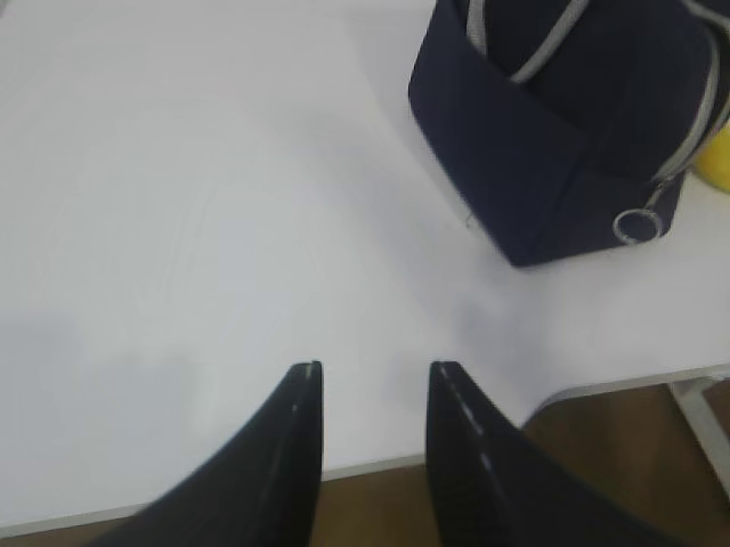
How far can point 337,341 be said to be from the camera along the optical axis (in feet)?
1.26

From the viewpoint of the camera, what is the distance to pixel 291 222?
45.1 cm

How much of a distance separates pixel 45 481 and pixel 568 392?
12.76 inches

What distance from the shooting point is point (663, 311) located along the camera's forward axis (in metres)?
0.41

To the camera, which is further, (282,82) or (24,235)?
(282,82)

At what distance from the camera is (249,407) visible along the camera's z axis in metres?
0.35

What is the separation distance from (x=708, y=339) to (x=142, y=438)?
38.4 cm

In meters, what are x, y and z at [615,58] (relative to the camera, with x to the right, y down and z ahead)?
(0.144, -0.113, 0.327)

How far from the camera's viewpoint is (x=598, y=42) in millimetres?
335

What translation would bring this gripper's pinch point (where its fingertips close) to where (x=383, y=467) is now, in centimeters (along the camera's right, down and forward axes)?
(0.8, 9.3, 22.0)

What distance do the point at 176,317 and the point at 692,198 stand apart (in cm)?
43.2

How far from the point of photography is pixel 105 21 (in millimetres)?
624

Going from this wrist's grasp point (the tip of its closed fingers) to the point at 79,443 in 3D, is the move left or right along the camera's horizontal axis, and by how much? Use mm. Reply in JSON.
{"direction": "left", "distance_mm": 171}

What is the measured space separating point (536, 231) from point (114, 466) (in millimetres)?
311

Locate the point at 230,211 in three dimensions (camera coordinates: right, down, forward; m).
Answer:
(-0.109, -0.035, 0.455)

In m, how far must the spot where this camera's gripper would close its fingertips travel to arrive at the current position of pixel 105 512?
0.26

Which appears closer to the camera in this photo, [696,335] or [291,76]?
[696,335]

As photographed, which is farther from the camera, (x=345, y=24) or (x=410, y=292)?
(x=345, y=24)

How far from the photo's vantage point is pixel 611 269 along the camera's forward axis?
1.418ft

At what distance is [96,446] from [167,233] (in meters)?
0.17

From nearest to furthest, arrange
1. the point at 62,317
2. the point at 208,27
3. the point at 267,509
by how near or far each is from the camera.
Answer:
the point at 267,509, the point at 62,317, the point at 208,27

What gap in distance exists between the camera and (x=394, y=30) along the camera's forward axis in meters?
0.64

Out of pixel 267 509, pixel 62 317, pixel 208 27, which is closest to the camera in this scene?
pixel 267 509

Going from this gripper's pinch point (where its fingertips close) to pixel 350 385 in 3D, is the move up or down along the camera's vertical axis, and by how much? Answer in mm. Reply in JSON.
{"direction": "down", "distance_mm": 50}

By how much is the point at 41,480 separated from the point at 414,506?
0.22 meters

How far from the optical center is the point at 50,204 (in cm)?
44.9

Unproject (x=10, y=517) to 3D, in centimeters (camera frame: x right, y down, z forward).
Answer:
(-19.3, 14.3, 30.7)
